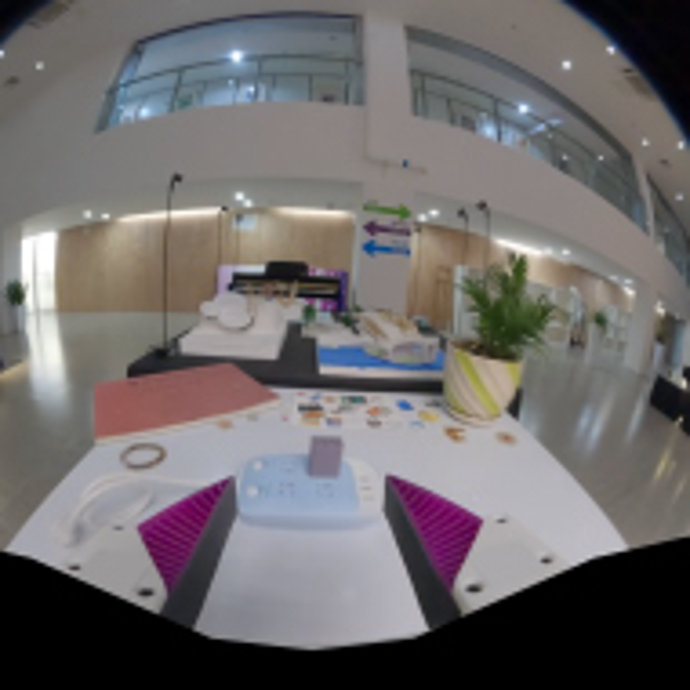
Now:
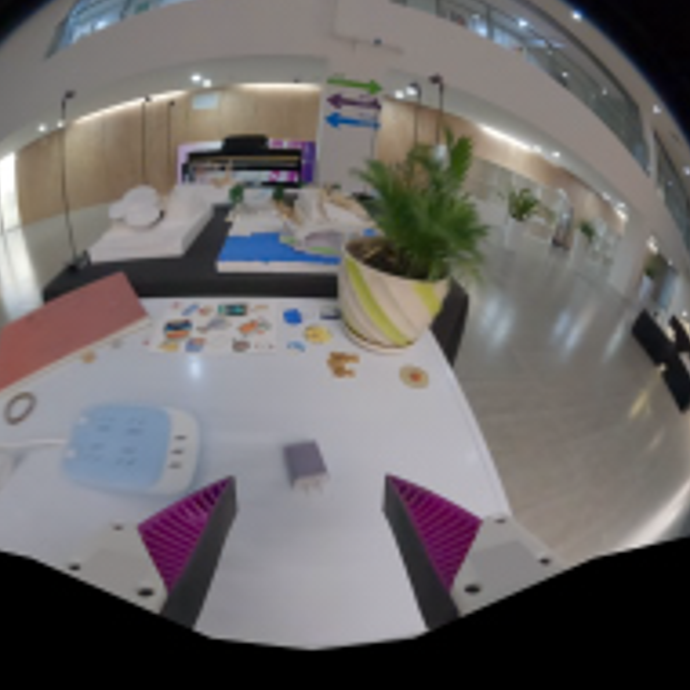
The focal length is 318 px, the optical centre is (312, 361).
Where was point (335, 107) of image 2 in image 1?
[371, 234]
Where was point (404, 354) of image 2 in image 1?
[494, 425]
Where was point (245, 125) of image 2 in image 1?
[281, 251]
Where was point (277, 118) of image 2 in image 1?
[312, 245]
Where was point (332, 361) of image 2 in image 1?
[447, 432]
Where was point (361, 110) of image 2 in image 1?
[394, 237]
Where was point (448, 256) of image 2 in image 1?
[524, 343]
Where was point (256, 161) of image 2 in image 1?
[297, 288]
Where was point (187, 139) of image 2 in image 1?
[227, 260]
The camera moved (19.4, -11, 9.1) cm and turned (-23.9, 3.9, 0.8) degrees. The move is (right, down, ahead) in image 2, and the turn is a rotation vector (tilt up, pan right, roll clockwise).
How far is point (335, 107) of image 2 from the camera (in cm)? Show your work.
In image 1: (371, 234)
Lens distortion: too large to triangulate
Depth by eye ≈ 249.2 cm
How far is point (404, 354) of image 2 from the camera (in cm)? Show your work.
In image 1: (494, 425)
Lens distortion: too large to triangulate
Depth by eye ≈ 53.5 cm
